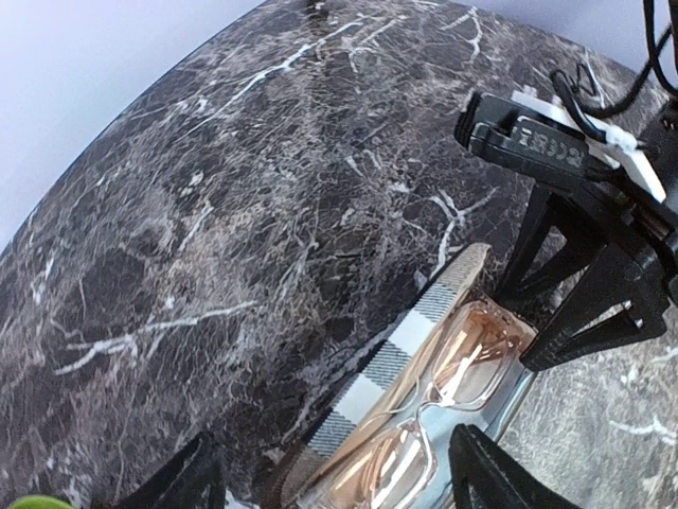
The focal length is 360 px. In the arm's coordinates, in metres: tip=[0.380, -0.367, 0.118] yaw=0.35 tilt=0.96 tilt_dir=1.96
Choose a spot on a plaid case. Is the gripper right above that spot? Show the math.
Plaid case: at (298, 469)
Going straight down, the gripper lands at: (342, 449)
Offset right in the image ≈ -0.016 m
Offset up in the image ≈ -0.008 m
Image right, in the arm's axes = (cos(yaw), sin(yaw)) = (cos(0.35), sin(0.35)) = (0.939, 0.343)
Image up, in the arm's axes = (-sin(yaw), cos(yaw)) = (-0.343, 0.939)
Move = offset right × image right + offset up × image up = -0.016 × (0.939, 0.343) + (-0.008) × (-0.343, 0.939) = (-0.012, -0.013) m
New position = tip + move = (0.380, -0.367) + (-0.012, -0.013) = (0.368, -0.380) m
Distance to move = √((-0.012)² + (-0.013)²) = 0.018 m
Lined up (within 0.02 m)? 0.018 < 0.02, so yes
